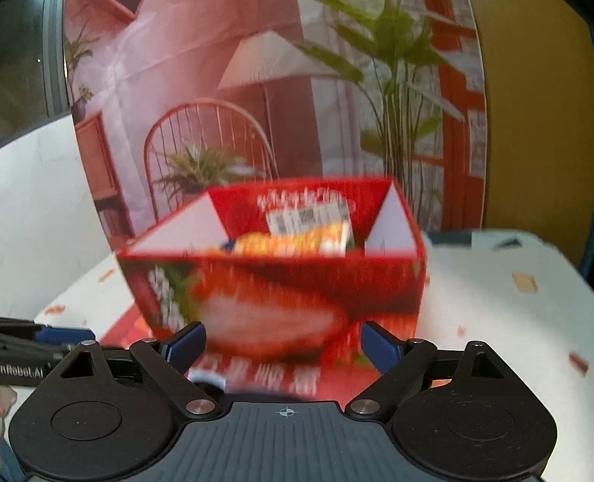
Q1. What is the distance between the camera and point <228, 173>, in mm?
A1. roughly 727 mm

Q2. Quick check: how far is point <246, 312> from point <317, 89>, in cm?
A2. roughly 53.8 cm

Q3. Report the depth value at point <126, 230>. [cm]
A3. roughly 91.3 cm

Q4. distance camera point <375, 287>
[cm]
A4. roughly 21.3 cm

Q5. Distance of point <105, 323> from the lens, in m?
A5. roughly 0.368 m

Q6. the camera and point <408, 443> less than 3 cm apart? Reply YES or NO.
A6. NO

